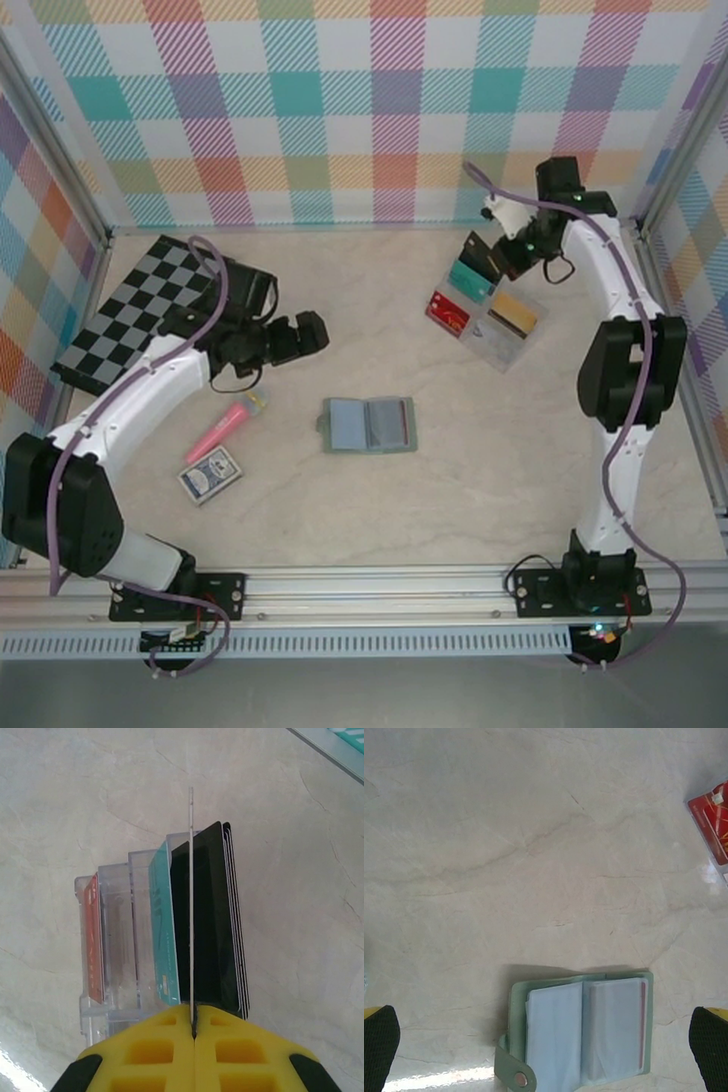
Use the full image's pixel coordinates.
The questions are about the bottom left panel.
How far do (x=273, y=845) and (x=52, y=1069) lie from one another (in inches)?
9.96

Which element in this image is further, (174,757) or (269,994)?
(174,757)

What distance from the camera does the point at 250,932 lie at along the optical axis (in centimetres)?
24.1

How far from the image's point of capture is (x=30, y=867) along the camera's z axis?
0.836 ft

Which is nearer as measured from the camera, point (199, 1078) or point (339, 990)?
point (199, 1078)

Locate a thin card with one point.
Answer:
(192, 879)

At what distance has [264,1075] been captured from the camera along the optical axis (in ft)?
0.183

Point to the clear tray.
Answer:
[113, 948]

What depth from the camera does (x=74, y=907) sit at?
24.9 cm

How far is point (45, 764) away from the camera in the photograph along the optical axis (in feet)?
0.873

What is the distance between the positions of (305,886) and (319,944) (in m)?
0.048

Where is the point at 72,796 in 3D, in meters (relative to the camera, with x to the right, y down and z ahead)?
(-0.095, -0.099, 0.261)

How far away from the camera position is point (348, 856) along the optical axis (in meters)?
0.246

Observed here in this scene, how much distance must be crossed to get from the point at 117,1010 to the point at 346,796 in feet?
0.846

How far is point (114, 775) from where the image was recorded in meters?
0.262

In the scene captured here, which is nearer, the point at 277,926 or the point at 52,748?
the point at 277,926

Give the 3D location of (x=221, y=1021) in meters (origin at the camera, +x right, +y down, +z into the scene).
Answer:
(0.010, 0.030, 0.078)

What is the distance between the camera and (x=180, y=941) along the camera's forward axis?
0.147 metres

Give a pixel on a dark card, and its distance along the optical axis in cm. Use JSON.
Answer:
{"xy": [208, 925], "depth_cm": 13.6}

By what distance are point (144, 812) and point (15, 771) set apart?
0.401 ft
